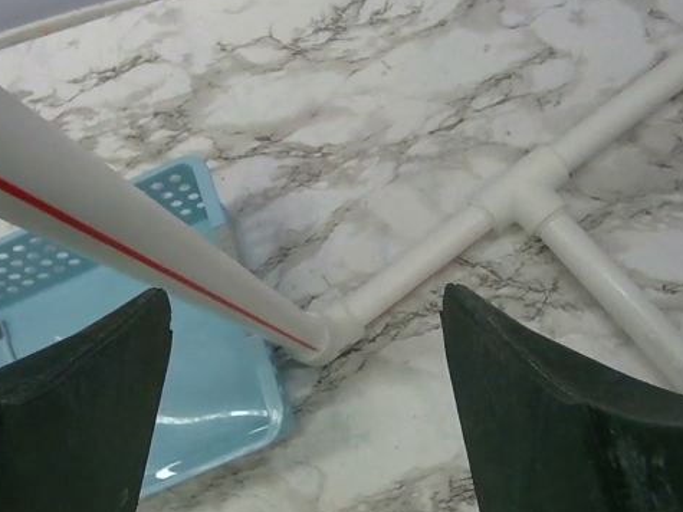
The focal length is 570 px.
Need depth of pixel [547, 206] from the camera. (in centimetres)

Pixel [547, 206] sits about 39.3 cm away.

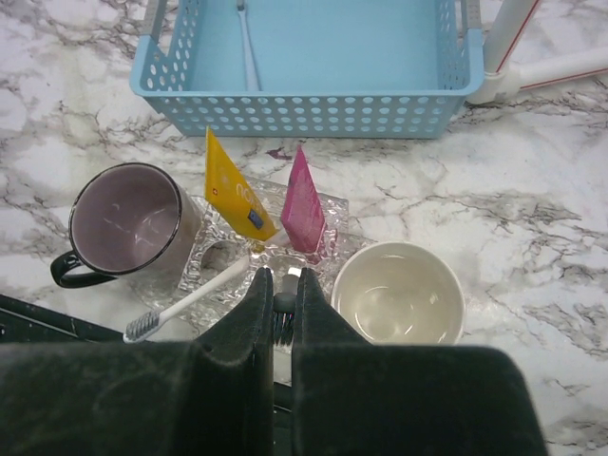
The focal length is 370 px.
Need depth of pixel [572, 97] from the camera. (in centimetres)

Pixel [572, 97] sits about 36.6 cm away.

